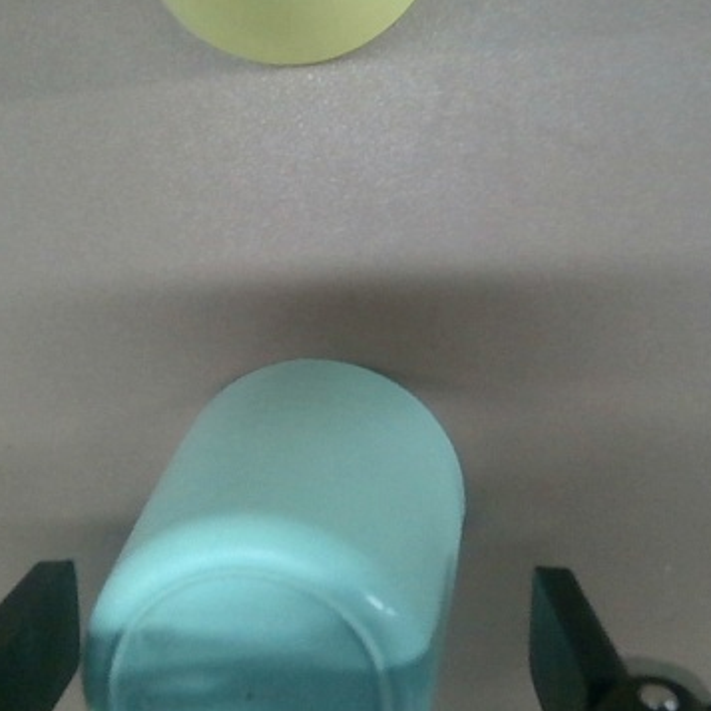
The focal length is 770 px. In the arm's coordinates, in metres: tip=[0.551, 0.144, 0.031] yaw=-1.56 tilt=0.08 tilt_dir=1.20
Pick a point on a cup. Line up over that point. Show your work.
Cup: at (289, 582)
Spot straight below the gripper: (312, 586)
Gap right in the picture ≈ 0.003 m
Gap up in the picture ≈ 0.024 m
Picture right, in the arm's axes = (cos(yaw), sin(yaw)) = (cos(-1.56), sin(-1.56)) = (0.011, -1.000)
Picture up, in the arm's axes = (-sin(yaw), cos(yaw)) = (1.000, 0.011)
Move = gap right × picture right + gap up × picture up = 0.003 × (0.011, -1.000) + 0.024 × (1.000, 0.011) = (0.024, -0.003) m
New position = tip + move = (0.551, 0.144) + (0.024, -0.003) = (0.575, 0.141) m
Distance to move = √(0.024² + (-0.003)²) = 0.024 m
Lined up before the move (within 0.02 m)? 0.024 ≥ 0.02, so no
